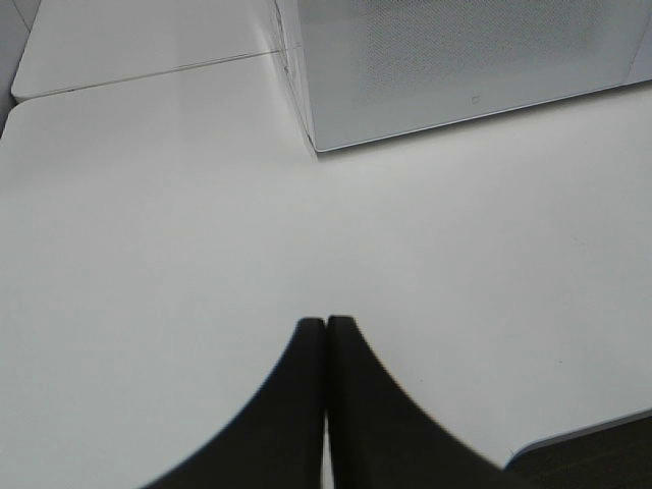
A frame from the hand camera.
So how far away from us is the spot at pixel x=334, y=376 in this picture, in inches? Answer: about 4 in
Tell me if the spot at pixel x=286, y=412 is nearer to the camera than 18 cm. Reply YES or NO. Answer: YES
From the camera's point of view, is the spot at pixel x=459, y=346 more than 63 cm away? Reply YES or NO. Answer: NO
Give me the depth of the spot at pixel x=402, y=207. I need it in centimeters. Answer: about 49 cm
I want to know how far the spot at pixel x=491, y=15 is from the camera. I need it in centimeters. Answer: about 46 cm
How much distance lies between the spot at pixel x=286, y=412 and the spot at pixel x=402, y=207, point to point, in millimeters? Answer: about 421 mm
